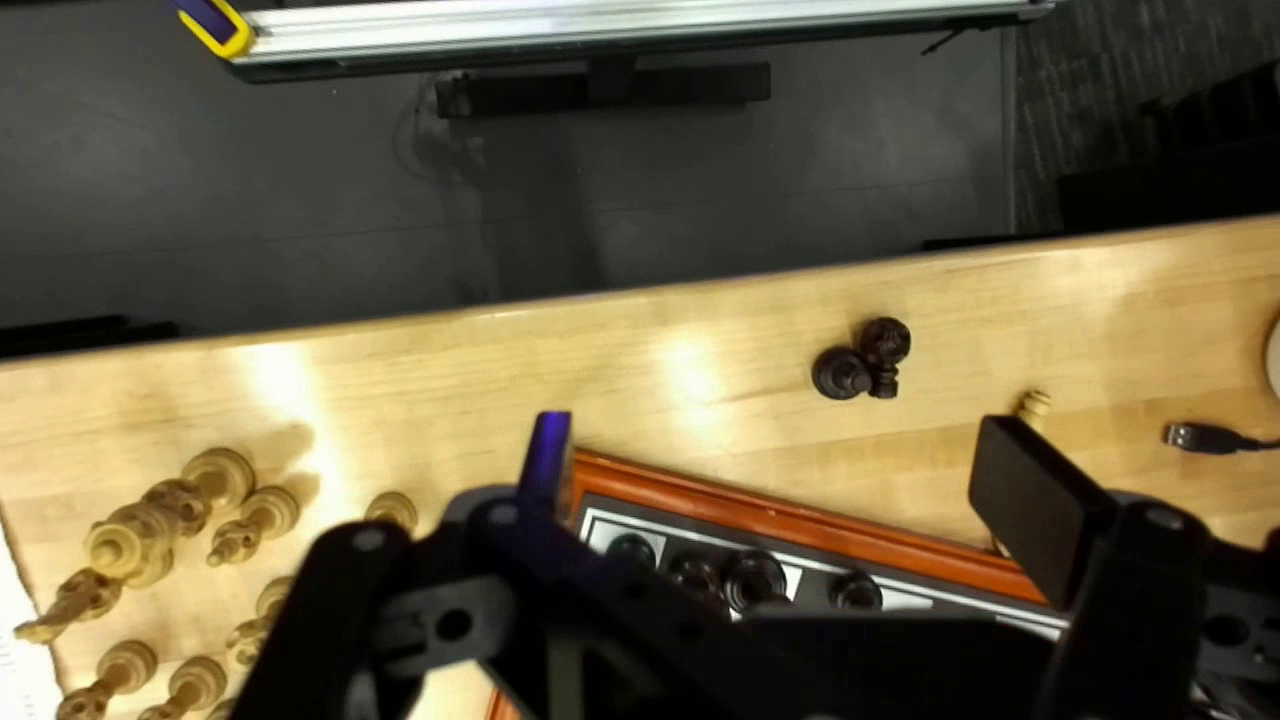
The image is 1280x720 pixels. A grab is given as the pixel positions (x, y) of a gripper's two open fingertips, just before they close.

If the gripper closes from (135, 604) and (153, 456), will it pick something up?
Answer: Yes

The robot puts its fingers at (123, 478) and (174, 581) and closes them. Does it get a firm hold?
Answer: Yes

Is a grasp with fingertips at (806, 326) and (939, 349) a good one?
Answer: Yes

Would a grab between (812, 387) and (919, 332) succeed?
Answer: Yes

